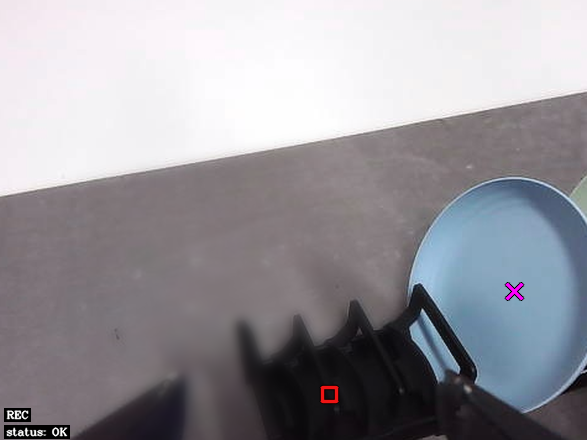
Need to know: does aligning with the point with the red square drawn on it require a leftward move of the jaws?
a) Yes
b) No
b

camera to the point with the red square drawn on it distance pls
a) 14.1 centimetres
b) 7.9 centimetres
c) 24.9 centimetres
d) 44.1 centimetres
d

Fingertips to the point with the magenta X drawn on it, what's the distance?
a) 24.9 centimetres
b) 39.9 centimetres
b

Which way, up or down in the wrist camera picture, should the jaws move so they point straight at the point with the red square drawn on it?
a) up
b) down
b

